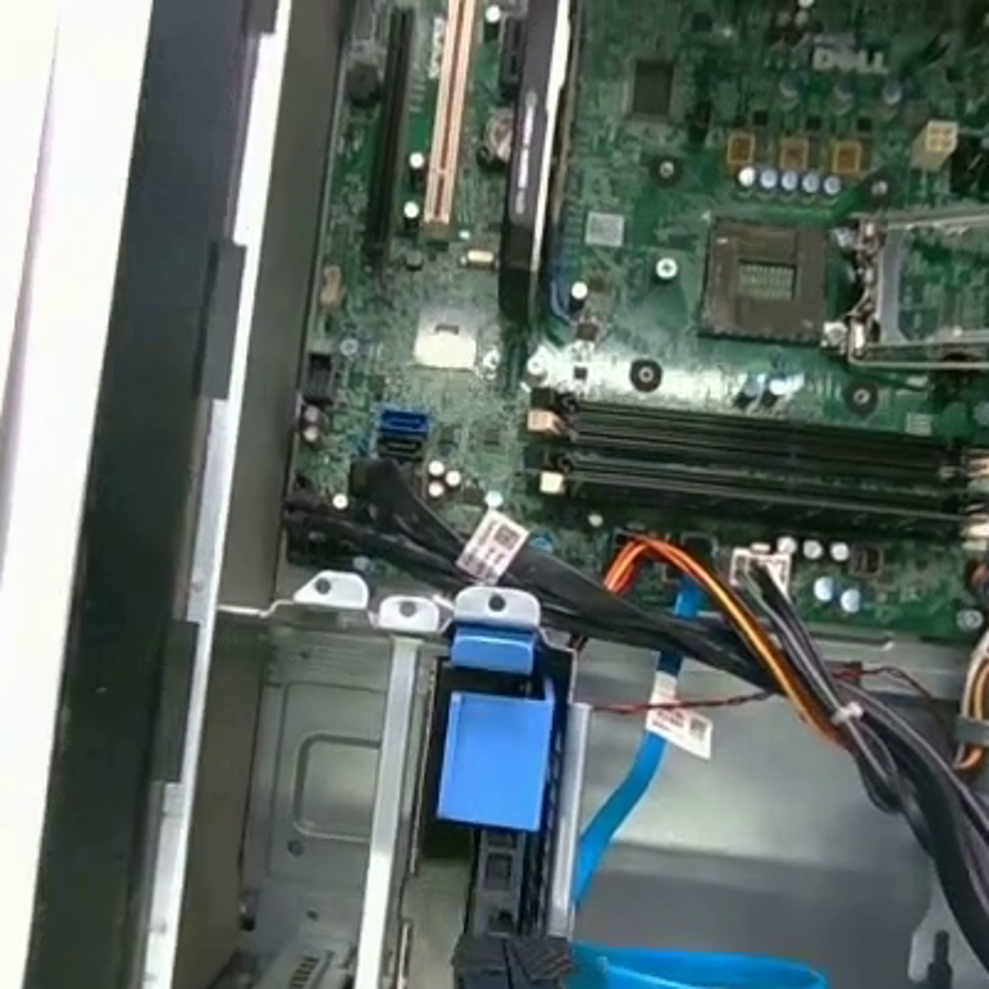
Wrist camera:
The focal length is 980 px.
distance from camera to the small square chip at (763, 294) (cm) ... 34.3
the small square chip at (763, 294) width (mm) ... 42
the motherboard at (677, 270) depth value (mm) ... 346
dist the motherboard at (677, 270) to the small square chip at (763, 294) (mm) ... 31
